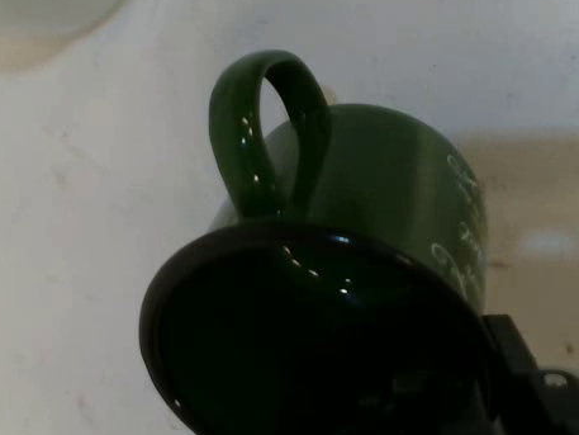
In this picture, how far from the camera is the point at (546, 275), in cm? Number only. 24.9
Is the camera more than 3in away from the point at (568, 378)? yes
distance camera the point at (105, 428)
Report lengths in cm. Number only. 33.3
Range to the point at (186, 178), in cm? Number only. 29.8
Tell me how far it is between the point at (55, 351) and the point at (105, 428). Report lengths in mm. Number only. 39
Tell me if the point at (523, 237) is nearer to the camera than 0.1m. no
